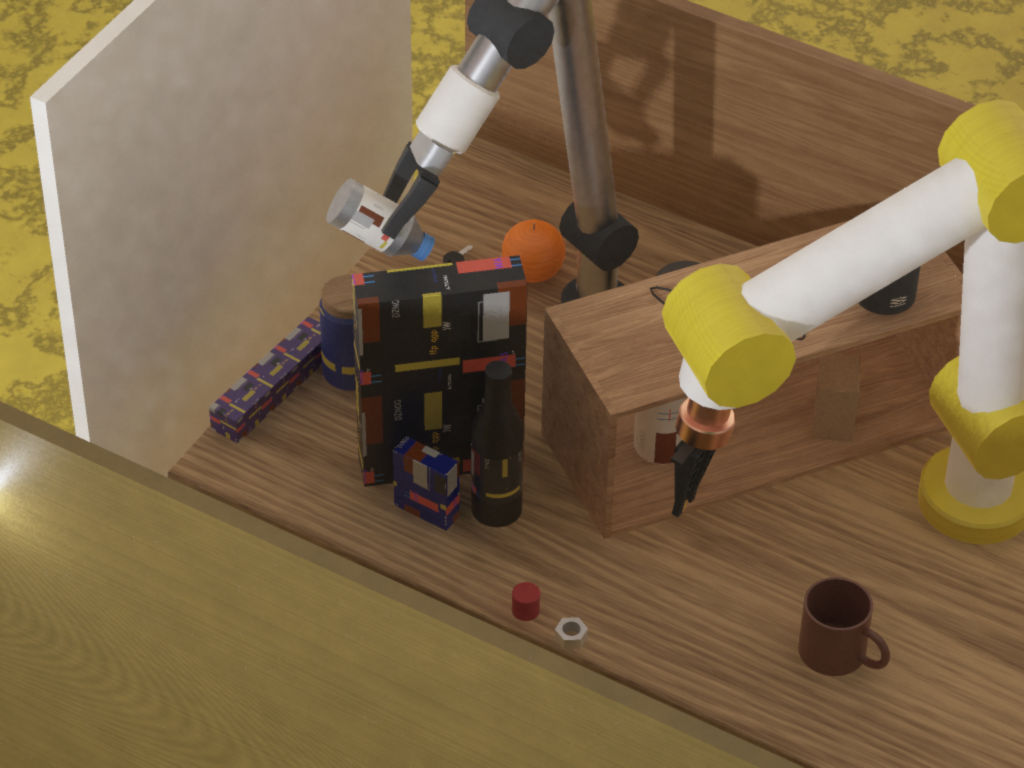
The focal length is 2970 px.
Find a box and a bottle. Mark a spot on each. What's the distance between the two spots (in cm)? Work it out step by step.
Box: at (433, 354), depth ≈ 336.2 cm
Bottle: at (497, 452), depth ≈ 336.7 cm
Gap across the image ≈ 13.2 cm
Depth gap = 336.7 - 336.2 = 0.5 cm
Straight-line distance = sqrt(gap across the image^2 + depth gap^2) = sqrt(13.2^2 + 0.5^2) = 13.2 cm
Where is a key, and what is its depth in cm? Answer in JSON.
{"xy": [456, 255], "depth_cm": 377.4}
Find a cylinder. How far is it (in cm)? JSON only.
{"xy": [526, 601], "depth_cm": 333.8}
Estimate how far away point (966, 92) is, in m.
5.403
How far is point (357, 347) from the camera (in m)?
3.358
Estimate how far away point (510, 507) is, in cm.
344.0
